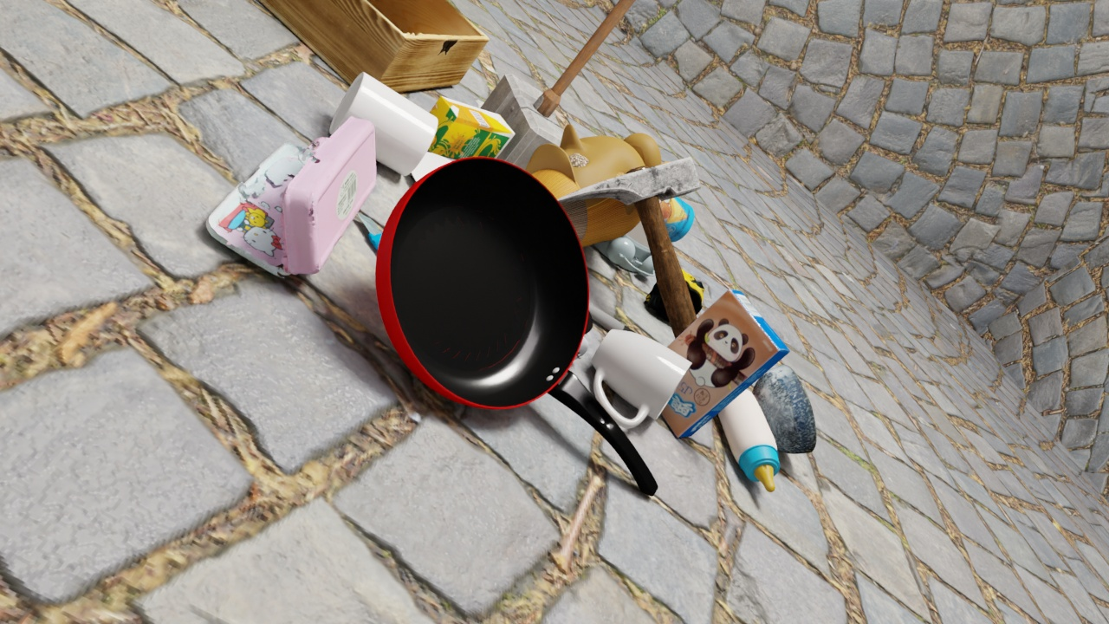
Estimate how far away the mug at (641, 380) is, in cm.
82.7
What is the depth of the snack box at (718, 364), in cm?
86.3
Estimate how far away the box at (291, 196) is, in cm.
67.9
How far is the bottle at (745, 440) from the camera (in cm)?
92.0
